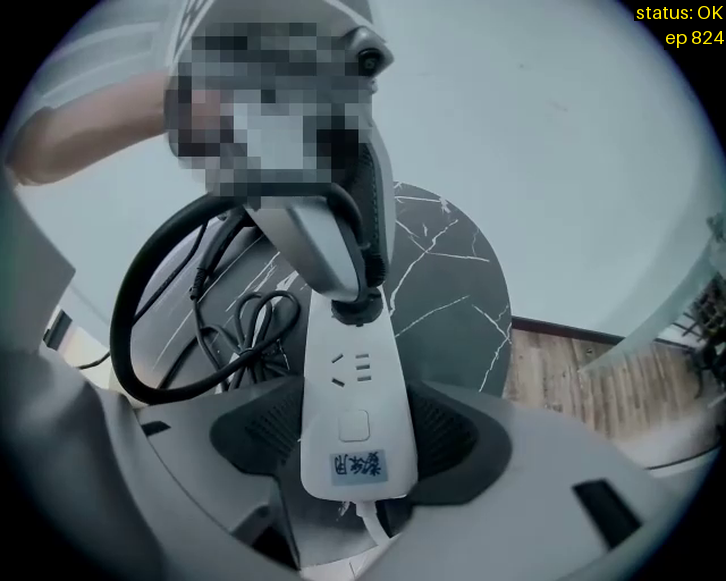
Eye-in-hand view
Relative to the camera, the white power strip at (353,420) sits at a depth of 70 mm.
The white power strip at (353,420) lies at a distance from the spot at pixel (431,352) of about 66 mm.
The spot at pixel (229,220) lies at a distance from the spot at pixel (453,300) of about 311 mm.
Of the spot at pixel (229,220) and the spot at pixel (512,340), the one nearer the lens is the spot at pixel (512,340).
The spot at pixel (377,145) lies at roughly 84 mm from the camera.
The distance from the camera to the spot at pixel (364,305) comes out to 100 mm.
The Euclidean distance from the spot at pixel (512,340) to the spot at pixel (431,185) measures 517 mm.
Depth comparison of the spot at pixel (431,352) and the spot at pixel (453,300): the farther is the spot at pixel (453,300).
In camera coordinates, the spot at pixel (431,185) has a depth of 449 mm.
